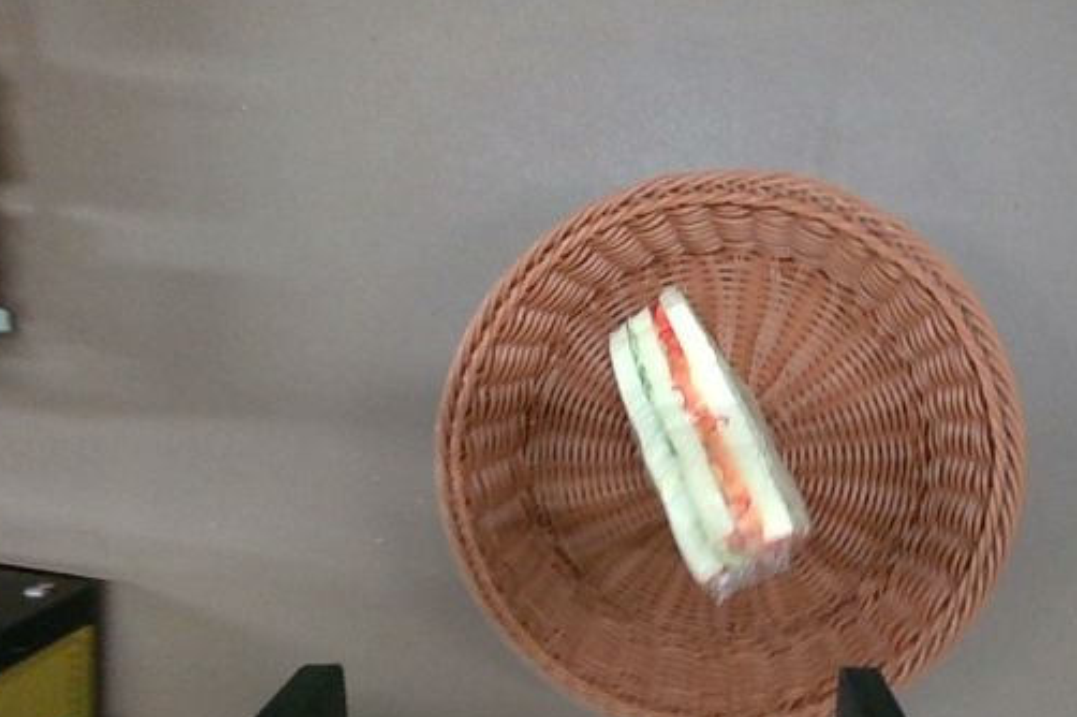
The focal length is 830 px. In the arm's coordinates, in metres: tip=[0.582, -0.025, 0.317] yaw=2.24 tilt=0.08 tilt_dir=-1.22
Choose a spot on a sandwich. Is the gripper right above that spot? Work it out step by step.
Sandwich: pixel (704, 449)
Spot straight below the gripper: (664, 462)
Gap right in the picture ~ 0.019 m
Gap up in the picture ~ 0.006 m
Picture right, in the arm's axes = (cos(yaw), sin(yaw)) = (cos(2.24), sin(2.24)) = (-0.620, 0.784)
Picture up, in the arm's axes = (-sin(yaw), cos(yaw)) = (-0.784, -0.620)
Move = gap right * picture right + gap up * picture up = 0.019 * (-0.620, 0.784) + 0.006 * (-0.784, -0.620) = (-0.016, 0.011) m
New position = tip + move = (0.582, -0.025) + (-0.016, 0.011) = (0.566, -0.014) m
Distance to move = sqrt((-0.016)**2 + 0.011**2) = 0.019 m
Lined up (within 0.02 m)? 0.019 < 0.02, so yes
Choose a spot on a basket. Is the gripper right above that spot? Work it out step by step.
Basket: pixel (893, 338)
Spot straight below the gripper: (664, 462)
Gap right in the picture ~ 0.118 m
Gap up in the picture ~ 0.049 m
Picture right, in the arm's axes = (cos(yaw), sin(yaw)) = (cos(2.24), sin(2.24)) = (-0.620, 0.784)
Picture up, in the arm's axes = (-sin(yaw), cos(yaw)) = (-0.784, -0.620)
Move = gap right * picture right + gap up * picture up = 0.118 * (-0.620, 0.784) + 0.049 * (-0.784, -0.620) = (-0.112, 0.062) m
New position = tip + move = (0.582, -0.025) + (-0.112, 0.062) = (0.470, 0.037) m
Distance to move = sqrt((-0.112)**2 + 0.062**2) = 0.128 m
Lined up (within 0.02 m)? 0.128 >= 0.02, so no
